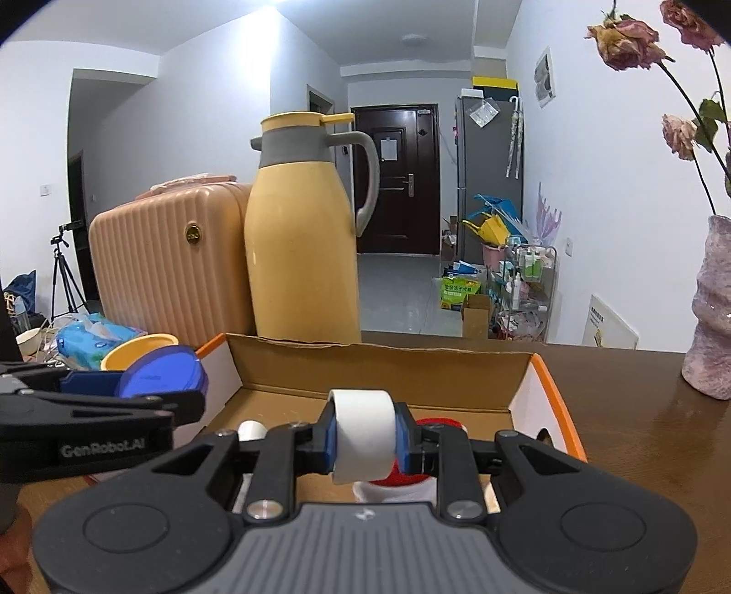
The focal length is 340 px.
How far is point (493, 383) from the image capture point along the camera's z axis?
1.021 ft

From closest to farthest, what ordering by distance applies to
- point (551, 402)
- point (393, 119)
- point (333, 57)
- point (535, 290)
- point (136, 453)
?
point (136, 453) < point (551, 402) < point (535, 290) < point (333, 57) < point (393, 119)

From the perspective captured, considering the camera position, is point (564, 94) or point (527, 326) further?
point (527, 326)

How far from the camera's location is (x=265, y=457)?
77 mm

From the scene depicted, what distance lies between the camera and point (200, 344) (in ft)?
1.437

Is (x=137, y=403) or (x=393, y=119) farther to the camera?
(x=393, y=119)

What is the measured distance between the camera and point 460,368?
12.33 inches

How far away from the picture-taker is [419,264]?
4234 millimetres

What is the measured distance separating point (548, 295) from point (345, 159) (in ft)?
10.953

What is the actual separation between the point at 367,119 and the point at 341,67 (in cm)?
84.6

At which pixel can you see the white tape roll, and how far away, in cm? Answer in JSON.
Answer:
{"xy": [363, 434], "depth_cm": 11.7}

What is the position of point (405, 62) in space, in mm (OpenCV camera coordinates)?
(498, -3411, 3311)

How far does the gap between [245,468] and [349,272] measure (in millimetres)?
335

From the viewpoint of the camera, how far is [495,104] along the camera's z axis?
2193 millimetres

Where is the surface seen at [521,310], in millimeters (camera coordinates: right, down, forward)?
(911, -117, 1859)

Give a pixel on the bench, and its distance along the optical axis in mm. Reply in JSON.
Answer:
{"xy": [631, 411], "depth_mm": 294}

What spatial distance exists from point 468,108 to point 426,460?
2985 millimetres

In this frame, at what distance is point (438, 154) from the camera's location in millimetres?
3902

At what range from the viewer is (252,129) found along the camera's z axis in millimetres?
2277
